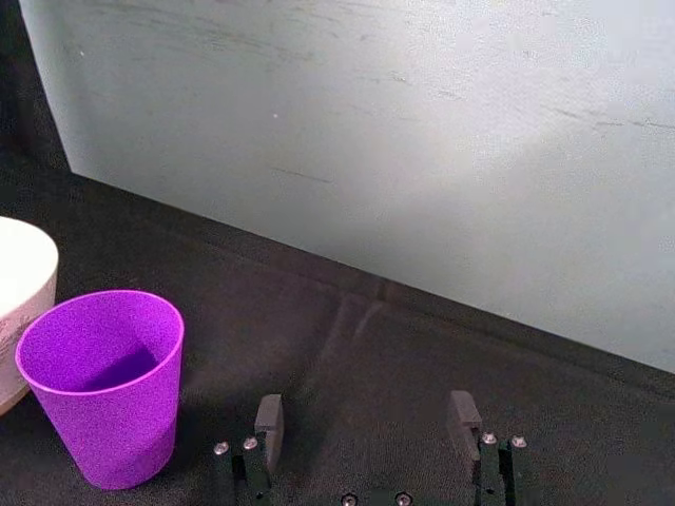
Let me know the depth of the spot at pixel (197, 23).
About 66.9 centimeters
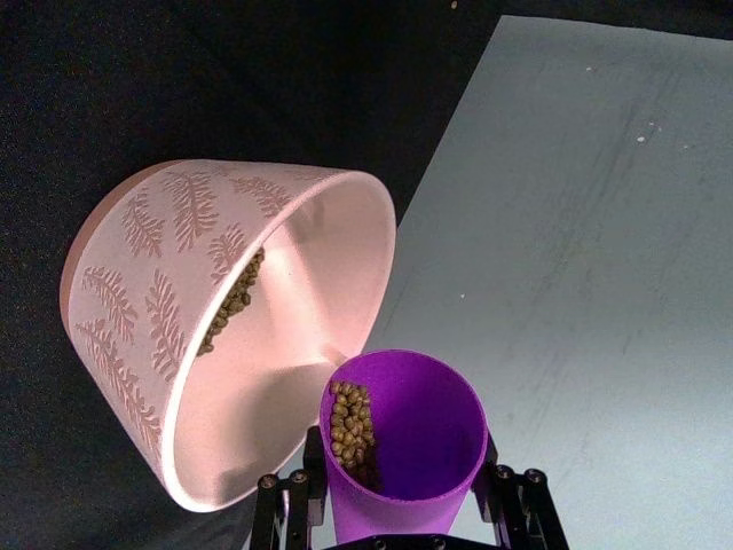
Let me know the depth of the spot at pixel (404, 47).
About 30.2 centimeters
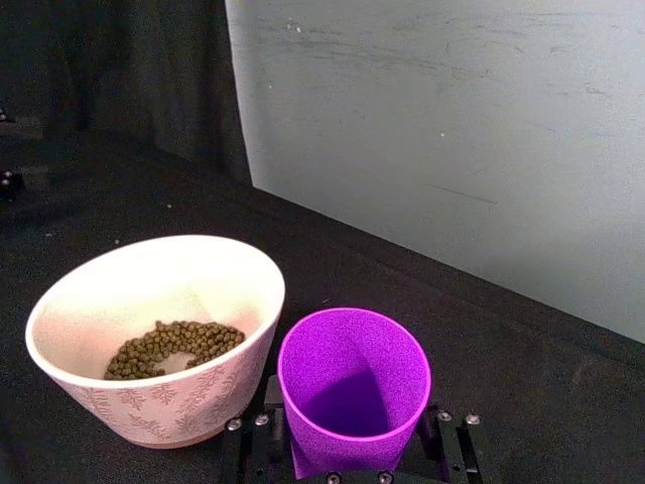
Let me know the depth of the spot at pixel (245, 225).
About 45.3 centimeters
